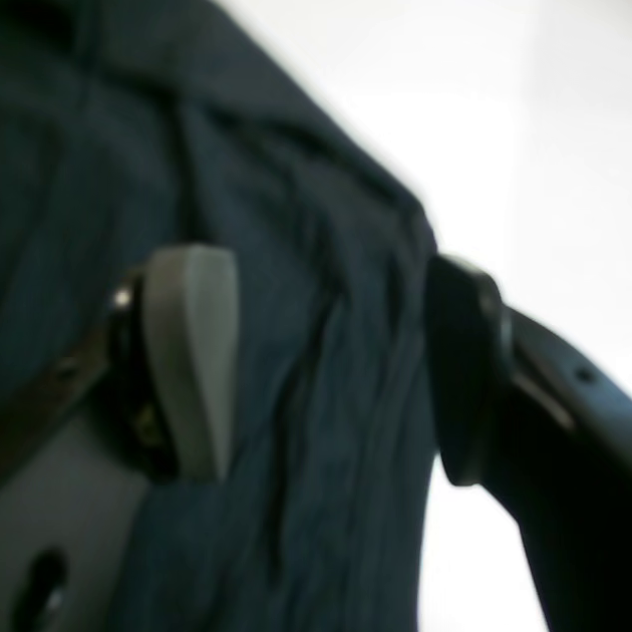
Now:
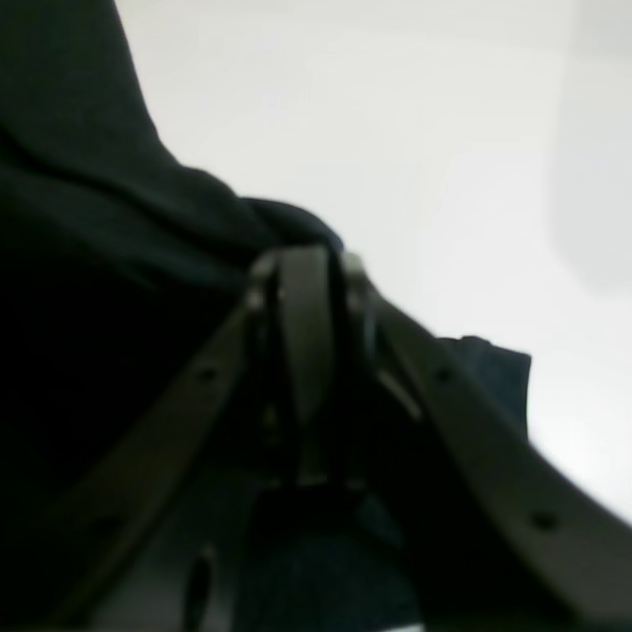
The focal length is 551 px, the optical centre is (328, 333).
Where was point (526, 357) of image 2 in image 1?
hidden
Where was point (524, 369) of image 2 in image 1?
hidden
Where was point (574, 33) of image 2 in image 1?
[535, 81]
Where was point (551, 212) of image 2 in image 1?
[514, 284]
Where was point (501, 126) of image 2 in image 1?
[456, 188]
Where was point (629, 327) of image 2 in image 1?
hidden
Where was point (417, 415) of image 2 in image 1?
on the gripper
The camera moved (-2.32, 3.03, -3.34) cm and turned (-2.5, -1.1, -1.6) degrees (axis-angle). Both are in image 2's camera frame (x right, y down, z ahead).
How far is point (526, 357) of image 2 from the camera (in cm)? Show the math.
In image 1: hidden, so can't triangulate
Depth ≈ 23.7 cm
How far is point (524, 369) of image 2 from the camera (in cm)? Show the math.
In image 1: hidden, so can't triangulate
Depth ≈ 23.5 cm
